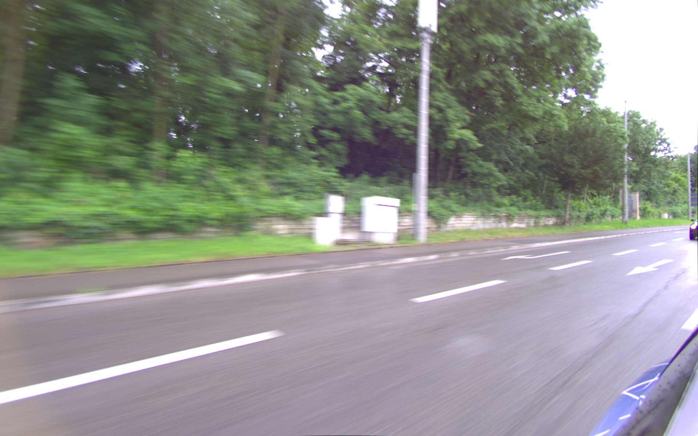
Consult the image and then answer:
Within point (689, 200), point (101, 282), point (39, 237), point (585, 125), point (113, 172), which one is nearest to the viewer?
point (101, 282)

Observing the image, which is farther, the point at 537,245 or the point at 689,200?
the point at 689,200

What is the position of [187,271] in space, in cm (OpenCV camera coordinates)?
(-360, 127, 829)

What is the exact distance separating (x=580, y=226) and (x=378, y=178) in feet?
54.1

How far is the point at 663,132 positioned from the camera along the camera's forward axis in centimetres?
5239

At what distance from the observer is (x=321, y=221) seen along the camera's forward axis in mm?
13218

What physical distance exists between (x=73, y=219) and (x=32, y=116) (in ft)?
33.6

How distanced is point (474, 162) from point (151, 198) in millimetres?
17469

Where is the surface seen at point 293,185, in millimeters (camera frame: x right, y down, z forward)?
(-2196, -1194, 15634)

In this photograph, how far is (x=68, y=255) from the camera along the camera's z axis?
8.43m

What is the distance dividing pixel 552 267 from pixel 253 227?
945cm

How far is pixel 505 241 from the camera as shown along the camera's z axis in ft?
54.2

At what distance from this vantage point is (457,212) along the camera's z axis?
20220mm

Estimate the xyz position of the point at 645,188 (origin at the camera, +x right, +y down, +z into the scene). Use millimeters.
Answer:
(43630, -3622, 52334)

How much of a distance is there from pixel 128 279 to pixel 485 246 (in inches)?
494

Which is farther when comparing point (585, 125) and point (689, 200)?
point (689, 200)

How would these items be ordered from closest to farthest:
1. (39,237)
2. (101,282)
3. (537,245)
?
1. (101,282)
2. (39,237)
3. (537,245)

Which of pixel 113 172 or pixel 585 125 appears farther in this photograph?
pixel 585 125

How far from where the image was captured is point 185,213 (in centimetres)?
1087

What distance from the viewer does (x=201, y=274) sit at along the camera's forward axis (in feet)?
25.8

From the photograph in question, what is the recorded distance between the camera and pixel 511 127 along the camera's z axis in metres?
25.2

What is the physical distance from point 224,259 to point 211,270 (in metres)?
1.66

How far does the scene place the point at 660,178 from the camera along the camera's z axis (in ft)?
189
